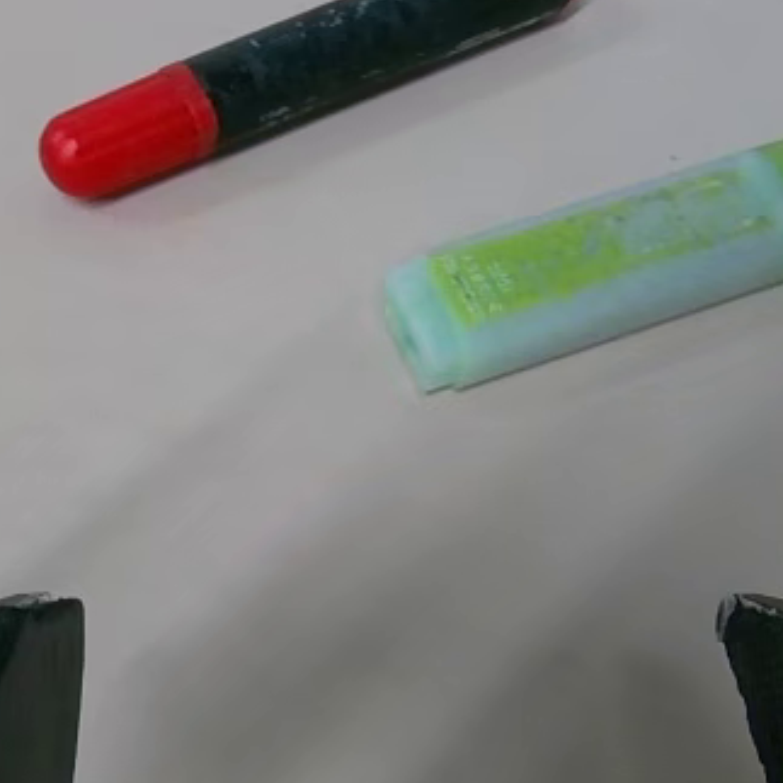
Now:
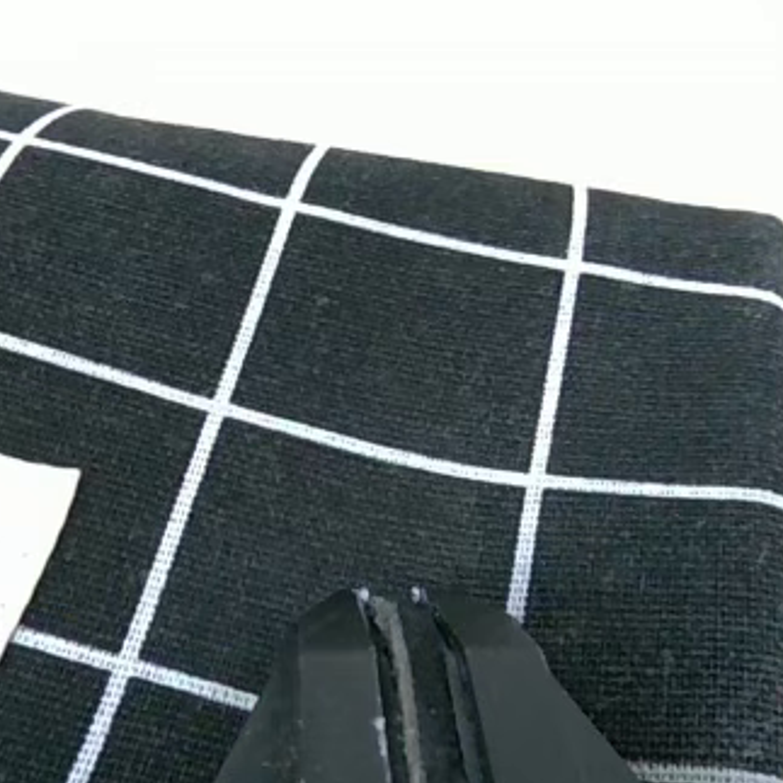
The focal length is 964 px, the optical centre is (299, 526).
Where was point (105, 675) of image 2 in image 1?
out of view
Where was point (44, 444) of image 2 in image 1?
out of view
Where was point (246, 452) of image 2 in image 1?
out of view
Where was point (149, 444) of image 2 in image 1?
out of view
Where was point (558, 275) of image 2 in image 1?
out of view
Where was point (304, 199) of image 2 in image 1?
out of view
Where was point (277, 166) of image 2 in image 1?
out of view
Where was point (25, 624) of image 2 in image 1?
out of view
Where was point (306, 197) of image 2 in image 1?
out of view
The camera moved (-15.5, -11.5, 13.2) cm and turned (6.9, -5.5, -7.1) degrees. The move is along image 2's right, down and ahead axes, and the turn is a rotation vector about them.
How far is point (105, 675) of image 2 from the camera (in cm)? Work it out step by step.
In image 1: out of view, so can't triangulate
Depth ≈ 9.7 cm
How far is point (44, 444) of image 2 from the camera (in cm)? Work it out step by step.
In image 1: out of view, so can't triangulate
Depth ≈ 11.1 cm
